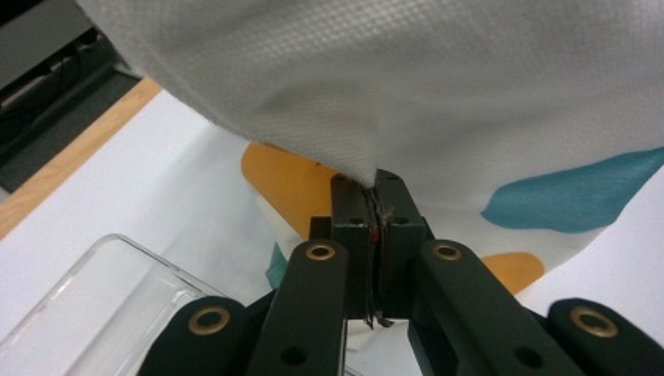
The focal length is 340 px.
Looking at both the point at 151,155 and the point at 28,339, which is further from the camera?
the point at 151,155

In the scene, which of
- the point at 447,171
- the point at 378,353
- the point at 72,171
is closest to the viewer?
the point at 447,171

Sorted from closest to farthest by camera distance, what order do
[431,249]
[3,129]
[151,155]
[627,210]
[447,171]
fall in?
[431,249] < [447,171] < [627,210] < [151,155] < [3,129]

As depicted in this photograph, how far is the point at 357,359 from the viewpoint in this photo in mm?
191

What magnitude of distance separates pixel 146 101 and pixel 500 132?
41.0cm

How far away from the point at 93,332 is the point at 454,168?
0.25 m

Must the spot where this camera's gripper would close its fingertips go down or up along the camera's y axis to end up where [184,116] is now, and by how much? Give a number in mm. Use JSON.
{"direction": "up", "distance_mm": 75}

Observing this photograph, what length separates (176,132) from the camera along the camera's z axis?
1.098 feet

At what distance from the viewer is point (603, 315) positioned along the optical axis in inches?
2.38

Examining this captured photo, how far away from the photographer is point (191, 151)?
0.32 meters

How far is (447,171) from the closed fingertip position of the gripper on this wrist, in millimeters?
39

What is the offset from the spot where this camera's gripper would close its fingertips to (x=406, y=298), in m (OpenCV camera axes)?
(0.009, 0.026, -0.026)

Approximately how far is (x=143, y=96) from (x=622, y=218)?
1.572 ft

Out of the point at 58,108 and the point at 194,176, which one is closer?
the point at 194,176

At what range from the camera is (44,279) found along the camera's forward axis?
0.26 meters

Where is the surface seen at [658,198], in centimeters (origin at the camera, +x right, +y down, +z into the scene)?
(20.7, 0.6, 21.4)

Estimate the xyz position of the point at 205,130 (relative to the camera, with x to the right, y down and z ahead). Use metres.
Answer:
(-0.122, -0.056, 0.328)

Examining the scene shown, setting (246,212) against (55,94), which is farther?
(55,94)

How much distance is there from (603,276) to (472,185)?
0.412 feet

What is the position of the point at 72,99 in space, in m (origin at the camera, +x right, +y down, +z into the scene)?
(-1.208, -0.416, 1.571)

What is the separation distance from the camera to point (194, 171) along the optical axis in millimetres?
300

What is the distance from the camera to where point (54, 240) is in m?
0.28

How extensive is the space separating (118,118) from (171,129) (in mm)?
112

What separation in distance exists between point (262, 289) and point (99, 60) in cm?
203.1

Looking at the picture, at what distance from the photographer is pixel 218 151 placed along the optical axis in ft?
1.01

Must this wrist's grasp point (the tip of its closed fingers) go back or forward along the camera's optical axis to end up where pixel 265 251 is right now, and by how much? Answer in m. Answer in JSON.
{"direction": "forward", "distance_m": 0.131}

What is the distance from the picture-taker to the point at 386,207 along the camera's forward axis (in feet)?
0.29
